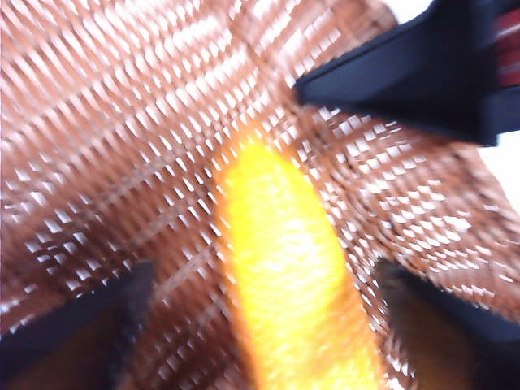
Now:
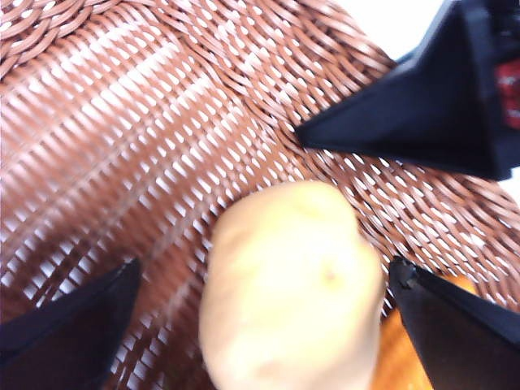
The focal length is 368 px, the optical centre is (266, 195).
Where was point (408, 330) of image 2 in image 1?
on the gripper
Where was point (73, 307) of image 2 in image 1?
on the gripper
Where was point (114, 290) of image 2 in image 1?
on the gripper
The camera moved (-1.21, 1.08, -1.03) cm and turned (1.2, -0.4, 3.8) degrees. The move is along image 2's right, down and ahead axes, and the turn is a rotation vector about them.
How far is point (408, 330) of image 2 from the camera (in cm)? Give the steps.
In image 1: it moves with the camera, so can't triangulate
Depth: about 9.1 cm
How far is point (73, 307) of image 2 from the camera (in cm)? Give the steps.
In image 1: it moves with the camera, so can't triangulate
Depth: about 7.3 cm
